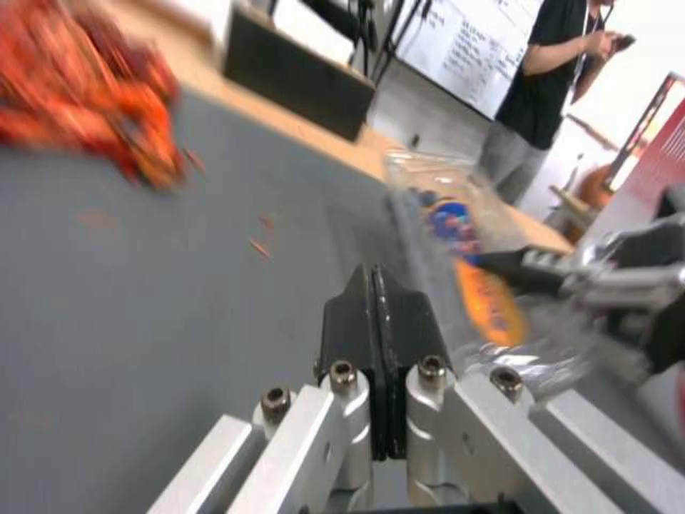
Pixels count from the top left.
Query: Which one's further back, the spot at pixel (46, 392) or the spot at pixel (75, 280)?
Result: The spot at pixel (75, 280)
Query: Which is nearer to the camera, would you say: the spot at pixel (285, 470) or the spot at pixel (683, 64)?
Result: The spot at pixel (285, 470)
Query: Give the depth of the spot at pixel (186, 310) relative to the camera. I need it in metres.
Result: 0.192 meters
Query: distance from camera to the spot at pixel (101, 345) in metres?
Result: 0.156 meters
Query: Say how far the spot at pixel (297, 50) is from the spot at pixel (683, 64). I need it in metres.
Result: 3.258 meters
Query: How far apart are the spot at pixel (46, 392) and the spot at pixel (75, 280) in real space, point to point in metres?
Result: 0.052 meters
